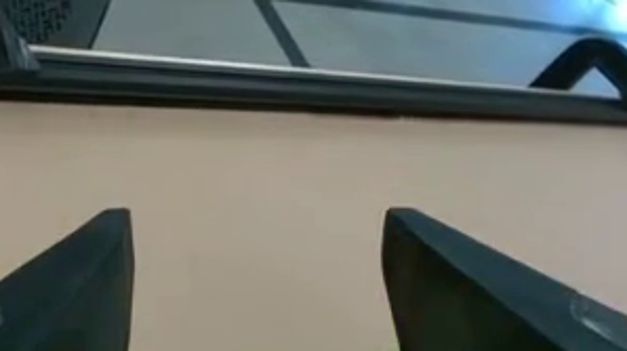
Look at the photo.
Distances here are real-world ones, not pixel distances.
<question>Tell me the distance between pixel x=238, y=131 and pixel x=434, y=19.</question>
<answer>about 144.4 centimeters</answer>
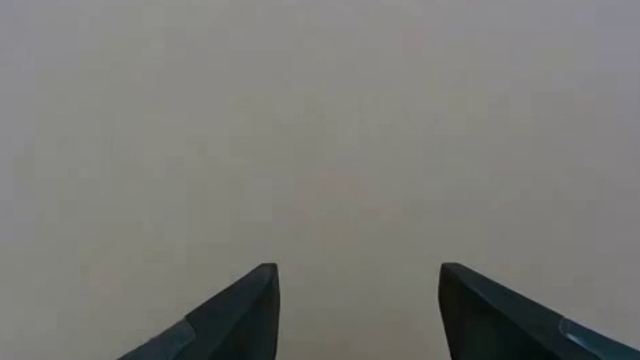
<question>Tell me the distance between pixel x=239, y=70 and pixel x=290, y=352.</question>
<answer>about 10.2 centimeters</answer>
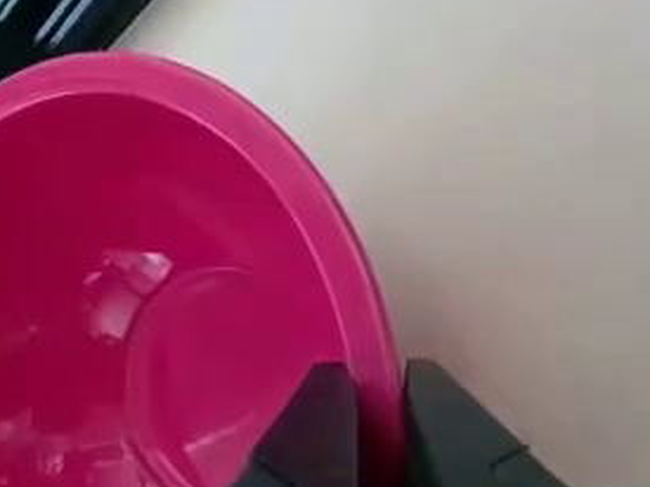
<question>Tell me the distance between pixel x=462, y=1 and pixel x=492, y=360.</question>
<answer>about 8.6 centimeters</answer>
